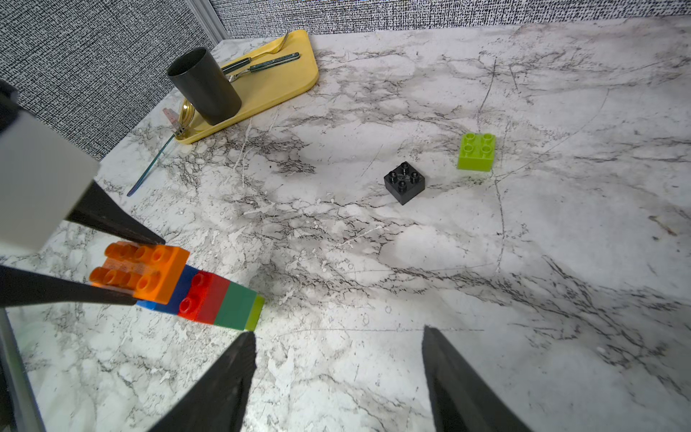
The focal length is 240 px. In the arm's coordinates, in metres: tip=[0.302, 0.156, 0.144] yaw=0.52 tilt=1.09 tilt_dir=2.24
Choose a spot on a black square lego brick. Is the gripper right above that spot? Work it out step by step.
Black square lego brick: at (404, 182)
Where the gripper would land: (384, 369)
Offset right in the image: about 0.042 m
Offset up in the image: about 0.158 m
Image right, in the arm's axes = (cos(yaw), sin(yaw)) = (cos(0.52), sin(0.52)) = (0.868, 0.497)
Image up, in the arm's axes = (-sin(yaw), cos(yaw)) = (-0.497, 0.868)
Move = offset right * image right + offset up * image up = 0.042 * (0.868, 0.497) + 0.158 * (-0.497, 0.868) = (-0.042, 0.158) m
New position = tip + move = (0.302, 0.156) + (-0.042, 0.158) = (0.260, 0.314) m
Length of the move = sqrt((-0.042)^2 + 0.158^2) = 0.163 m
Lined up (within 0.02 m)? 0.163 >= 0.02, so no
